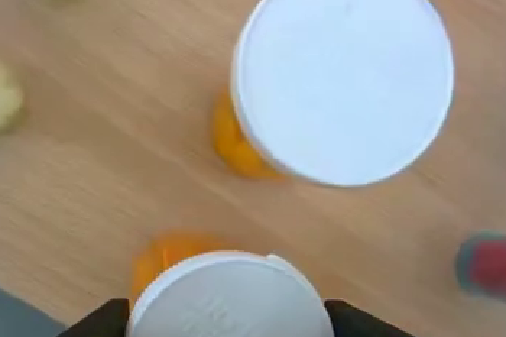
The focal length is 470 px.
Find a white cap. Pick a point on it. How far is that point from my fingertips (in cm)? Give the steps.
Where the fingertips would meet: at (228, 320), depth ≈ 11.0 cm
White cap: at (343, 65), depth ≈ 7.6 cm
Forward = object depth − fingertip depth = 7.6 − 11.0 = -3.4 cm
Right of the fingertips ≈ 1.6 cm
Down from the fingertips ≈ -4.7 cm
Straight-line distance = √(forward² + right² + down²) = √((-3.4)² + 1.6² + (-4.7)²) = 6.0 cm
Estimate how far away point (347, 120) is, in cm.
7.7
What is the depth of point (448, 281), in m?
0.138
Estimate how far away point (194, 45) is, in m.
0.123
